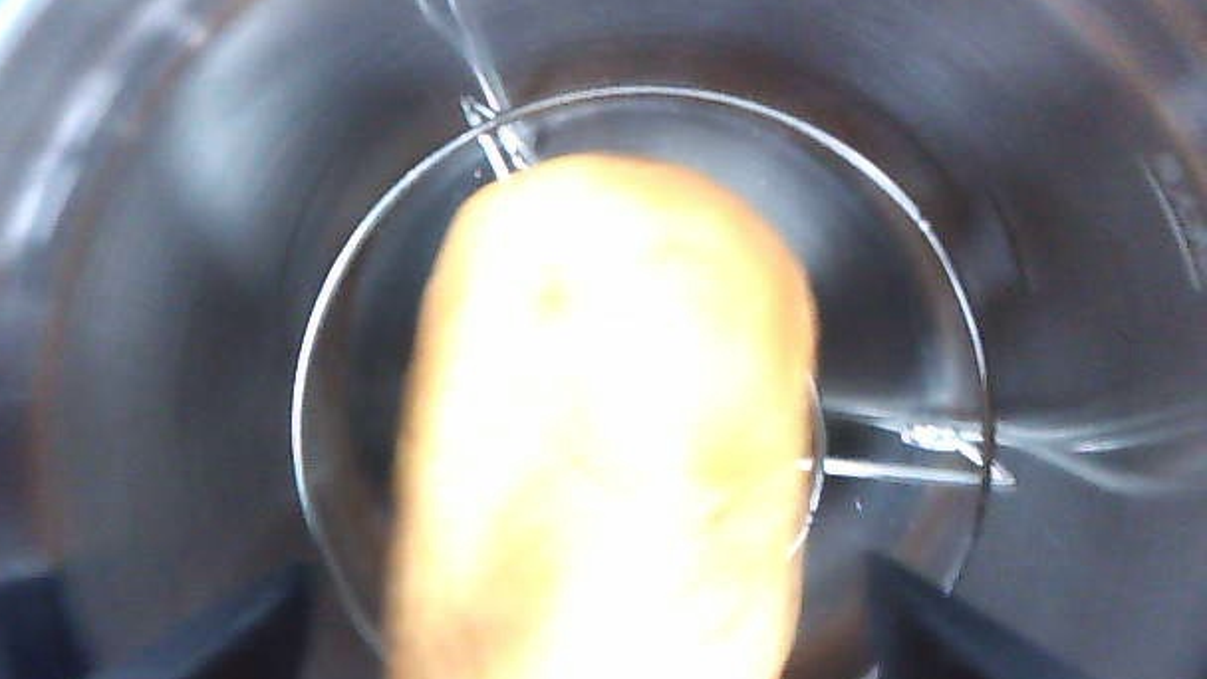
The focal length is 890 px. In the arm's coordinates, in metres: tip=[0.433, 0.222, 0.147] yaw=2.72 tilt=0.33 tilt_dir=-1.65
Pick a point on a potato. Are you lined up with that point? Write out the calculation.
Potato: pixel (602, 497)
Going straight down, the gripper lands at: (594, 587)
Gap right in the image ≈ 0.004 m
Gap up in the image ≈ 0.017 m
Image right, in the arm's axes = (cos(yaw), sin(yaw)) = (cos(2.72), sin(2.72)) = (-0.912, 0.409)
Image up, in the arm's axes = (-sin(yaw), cos(yaw)) = (-0.409, -0.912)
Move = gap right · image right + gap up · image up = 0.004 · (-0.912, 0.409) + 0.017 · (-0.409, -0.912) = (-0.011, -0.014) m
Target = tip + move = (0.433, 0.222) + (-0.011, -0.014) = (0.422, 0.208) m
Length of the move = √((-0.011)² + (-0.014)²) = 0.018 m
Lined up (within 0.02 m)? 0.018 < 0.02, so yes
